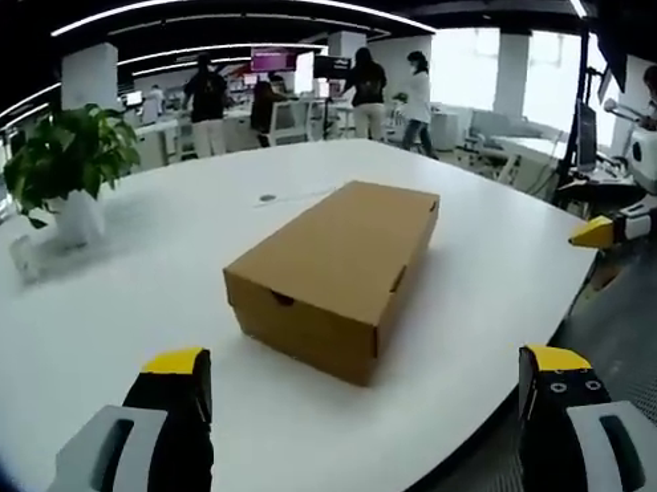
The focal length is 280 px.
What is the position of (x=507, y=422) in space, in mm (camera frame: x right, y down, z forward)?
(163, 176, 189)

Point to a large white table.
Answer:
[130,310]

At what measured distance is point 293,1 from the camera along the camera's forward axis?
3.839 metres

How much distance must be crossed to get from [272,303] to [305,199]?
0.427m

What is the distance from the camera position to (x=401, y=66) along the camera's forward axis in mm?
5513

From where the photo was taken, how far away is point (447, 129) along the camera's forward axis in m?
4.317

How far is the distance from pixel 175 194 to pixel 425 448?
30.82 inches

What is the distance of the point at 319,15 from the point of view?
14.604ft

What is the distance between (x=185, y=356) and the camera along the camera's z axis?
0.097 meters

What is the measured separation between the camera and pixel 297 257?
27.0 cm

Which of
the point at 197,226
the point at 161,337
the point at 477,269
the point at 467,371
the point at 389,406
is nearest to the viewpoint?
the point at 389,406

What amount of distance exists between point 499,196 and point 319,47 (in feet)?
24.113

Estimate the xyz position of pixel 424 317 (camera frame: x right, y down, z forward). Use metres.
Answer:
(0.114, 0.089, 0.320)

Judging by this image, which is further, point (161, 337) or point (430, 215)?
point (430, 215)

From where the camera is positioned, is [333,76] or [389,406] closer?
[389,406]

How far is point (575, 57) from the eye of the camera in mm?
2429

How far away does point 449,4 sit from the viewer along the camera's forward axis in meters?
3.320

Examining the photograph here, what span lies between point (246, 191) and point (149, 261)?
33.7 centimetres

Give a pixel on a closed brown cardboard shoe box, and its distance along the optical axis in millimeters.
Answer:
[335,273], 248 millimeters
